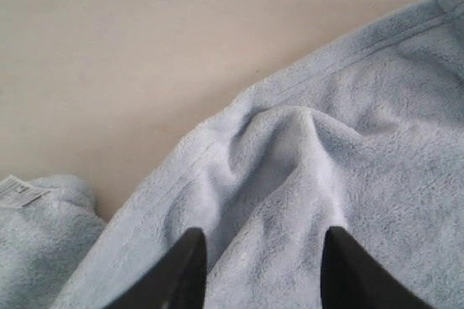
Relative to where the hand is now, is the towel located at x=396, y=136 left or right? The answer is right.
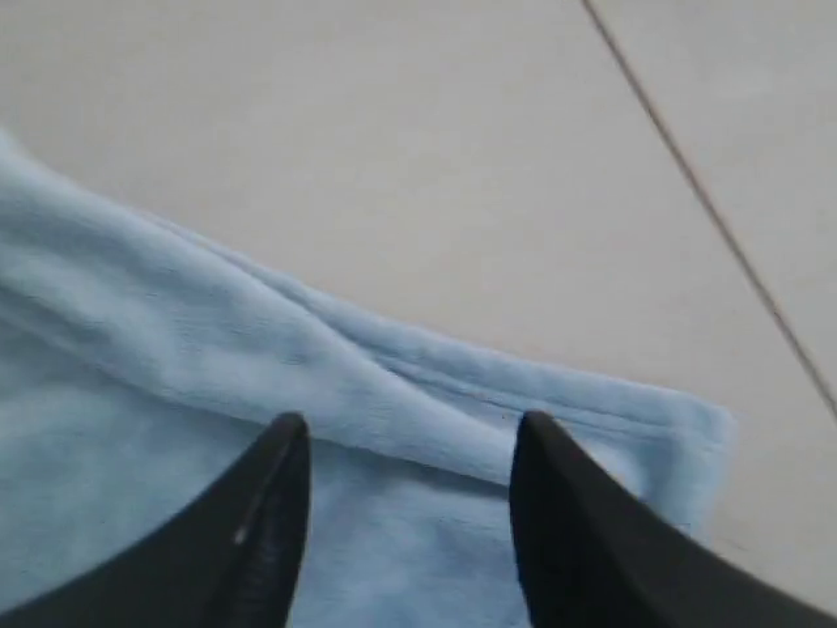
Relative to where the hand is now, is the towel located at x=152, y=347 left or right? The answer is left.
